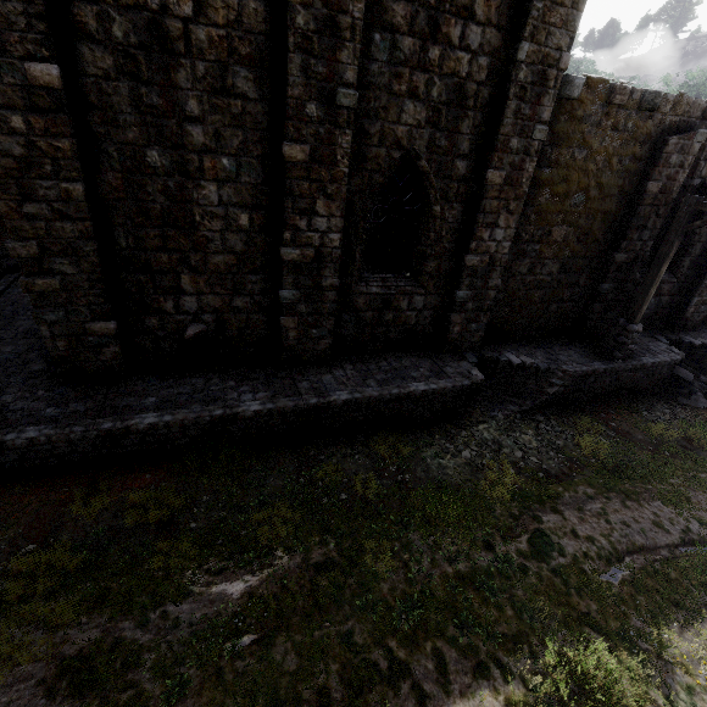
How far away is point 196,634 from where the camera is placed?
543cm

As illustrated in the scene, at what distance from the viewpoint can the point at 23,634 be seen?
16.6 feet

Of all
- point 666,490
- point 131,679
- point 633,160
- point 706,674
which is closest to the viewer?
point 131,679

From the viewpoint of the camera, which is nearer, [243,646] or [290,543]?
[243,646]

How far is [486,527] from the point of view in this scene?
767cm

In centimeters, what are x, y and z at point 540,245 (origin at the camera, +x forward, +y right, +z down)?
(1090, 521, -302)

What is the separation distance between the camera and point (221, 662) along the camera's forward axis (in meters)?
5.22

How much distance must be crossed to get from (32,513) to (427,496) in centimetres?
709

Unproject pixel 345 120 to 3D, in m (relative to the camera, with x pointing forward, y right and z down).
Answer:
(7.26, -0.16, -4.42)

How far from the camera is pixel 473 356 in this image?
11.4 m

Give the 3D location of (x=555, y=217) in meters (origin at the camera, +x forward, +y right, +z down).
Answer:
(10.59, 5.46, -3.70)

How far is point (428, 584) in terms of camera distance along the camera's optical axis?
655cm

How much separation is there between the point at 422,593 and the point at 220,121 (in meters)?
8.83

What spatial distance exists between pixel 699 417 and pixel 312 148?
14.0m

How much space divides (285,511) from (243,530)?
2.61 ft

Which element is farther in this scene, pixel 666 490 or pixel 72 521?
pixel 666 490

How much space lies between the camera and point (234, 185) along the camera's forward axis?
7542 mm

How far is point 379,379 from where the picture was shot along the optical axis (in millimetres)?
9850

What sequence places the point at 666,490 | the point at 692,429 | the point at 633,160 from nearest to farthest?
the point at 666,490 → the point at 633,160 → the point at 692,429

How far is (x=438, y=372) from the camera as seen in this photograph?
34.3 feet

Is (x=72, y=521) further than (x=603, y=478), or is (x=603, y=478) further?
(x=603, y=478)

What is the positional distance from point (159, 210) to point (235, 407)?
417cm

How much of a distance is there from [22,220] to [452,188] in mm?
8554
